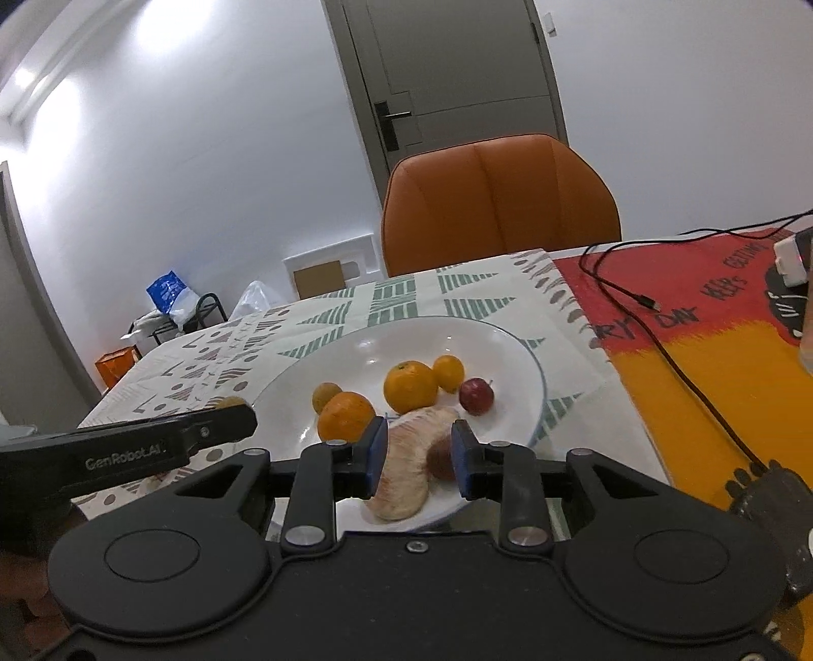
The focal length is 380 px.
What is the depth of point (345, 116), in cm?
142.2
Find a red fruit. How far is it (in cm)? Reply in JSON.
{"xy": [475, 393], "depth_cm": 23.6}
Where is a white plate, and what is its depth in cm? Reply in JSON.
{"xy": [356, 361], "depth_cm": 30.8}
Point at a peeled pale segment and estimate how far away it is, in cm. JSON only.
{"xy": [402, 492], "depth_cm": 19.1}
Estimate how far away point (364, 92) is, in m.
1.37
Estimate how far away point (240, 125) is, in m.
1.42
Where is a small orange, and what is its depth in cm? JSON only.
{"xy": [410, 386], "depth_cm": 24.8}
